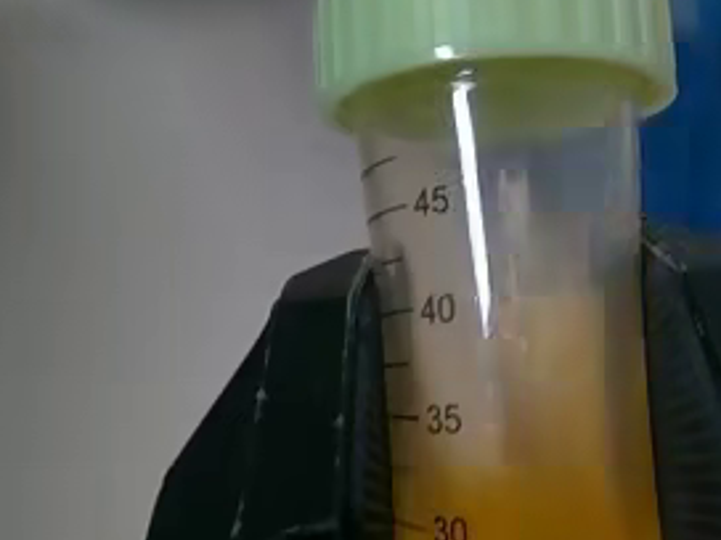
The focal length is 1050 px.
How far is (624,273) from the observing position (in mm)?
93

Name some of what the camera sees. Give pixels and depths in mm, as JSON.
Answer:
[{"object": "loose test tube", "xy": [499, 416], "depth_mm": 92}]

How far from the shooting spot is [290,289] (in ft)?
0.32

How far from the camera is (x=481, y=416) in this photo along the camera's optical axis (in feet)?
0.30

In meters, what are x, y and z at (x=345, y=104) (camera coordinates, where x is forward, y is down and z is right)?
(0.097, -0.015, -0.001)

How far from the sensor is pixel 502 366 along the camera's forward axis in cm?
9.1

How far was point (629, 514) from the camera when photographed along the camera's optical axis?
3.67 inches

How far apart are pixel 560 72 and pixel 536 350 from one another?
0.02 m

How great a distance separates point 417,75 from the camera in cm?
8.9

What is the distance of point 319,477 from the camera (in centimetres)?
6.9

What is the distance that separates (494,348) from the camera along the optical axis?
9.1 cm

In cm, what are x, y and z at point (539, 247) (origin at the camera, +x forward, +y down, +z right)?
(9.0, -0.2, 1.5)
